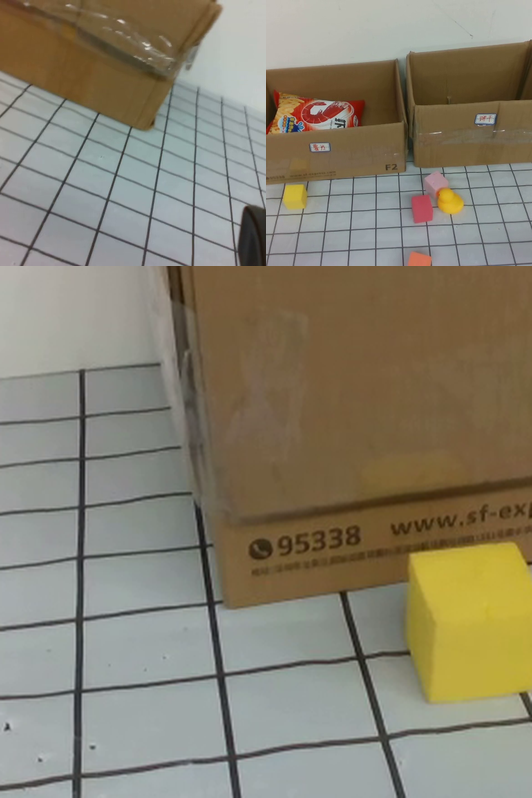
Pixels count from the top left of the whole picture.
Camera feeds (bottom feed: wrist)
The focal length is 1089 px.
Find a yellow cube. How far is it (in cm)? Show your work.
Pixel: (475, 617)
Opposite edges: (467, 548), (485, 697)
Span in pixels = √((485 - 467)² + (697 - 548)²) = 150 px
Real span ≈ 5.1 cm
Distance from the camera = focal length · real span / span in pixels = 1089 · 5.1 / 150 = 37.0 cm
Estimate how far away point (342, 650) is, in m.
0.40
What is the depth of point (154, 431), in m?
0.54
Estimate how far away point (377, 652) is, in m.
0.40
